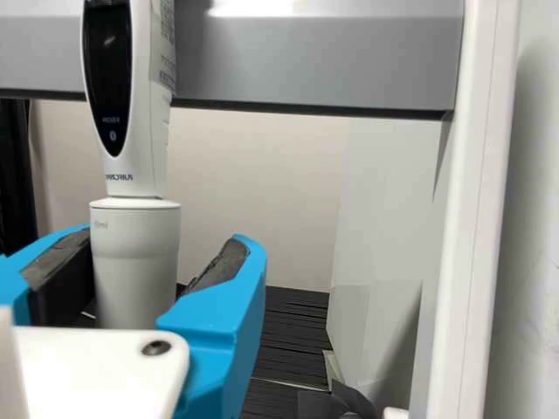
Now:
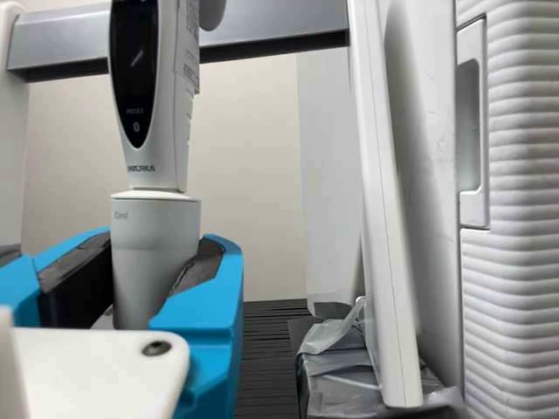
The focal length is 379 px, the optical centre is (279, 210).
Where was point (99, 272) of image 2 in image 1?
on the gripper
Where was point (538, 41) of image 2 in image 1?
out of view
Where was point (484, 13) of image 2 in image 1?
out of view
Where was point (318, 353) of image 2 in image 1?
out of view
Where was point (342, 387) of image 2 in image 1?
out of view
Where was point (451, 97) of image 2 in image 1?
out of view
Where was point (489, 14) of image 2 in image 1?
out of view
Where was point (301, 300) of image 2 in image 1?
[321, 293]
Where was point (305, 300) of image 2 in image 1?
[325, 294]
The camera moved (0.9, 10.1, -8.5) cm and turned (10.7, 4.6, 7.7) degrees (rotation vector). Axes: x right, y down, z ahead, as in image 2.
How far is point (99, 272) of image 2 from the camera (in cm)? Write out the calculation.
Match in image 1: it moves with the camera, so can't triangulate
Depth by eye ≈ 10.8 cm
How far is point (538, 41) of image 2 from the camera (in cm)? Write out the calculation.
Match in image 1: out of view, so can't triangulate
Depth by eye ≈ 18.6 cm
